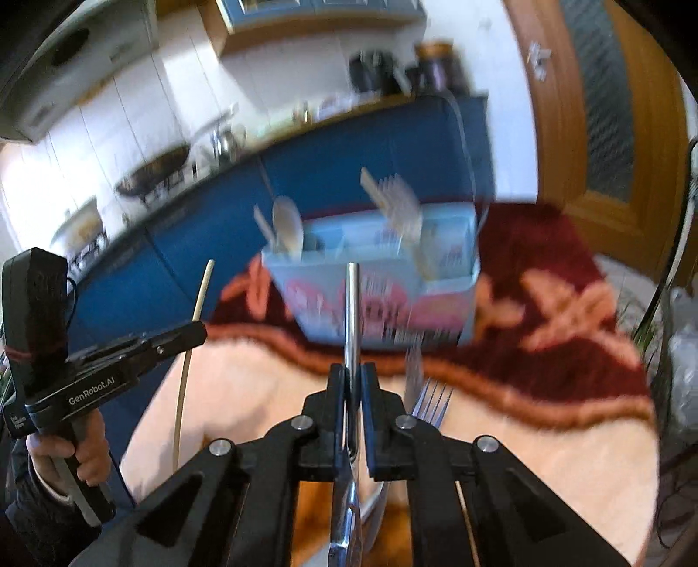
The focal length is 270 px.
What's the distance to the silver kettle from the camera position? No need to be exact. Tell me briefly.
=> The camera is 0.88m from the silver kettle.
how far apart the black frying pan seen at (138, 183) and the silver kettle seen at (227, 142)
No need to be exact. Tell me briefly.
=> Roughly 0.45m in a straight line.
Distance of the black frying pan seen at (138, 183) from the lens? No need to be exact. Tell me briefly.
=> I'd estimate 0.58m.
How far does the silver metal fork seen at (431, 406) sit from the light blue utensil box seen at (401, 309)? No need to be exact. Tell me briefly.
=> roughly 0.09m
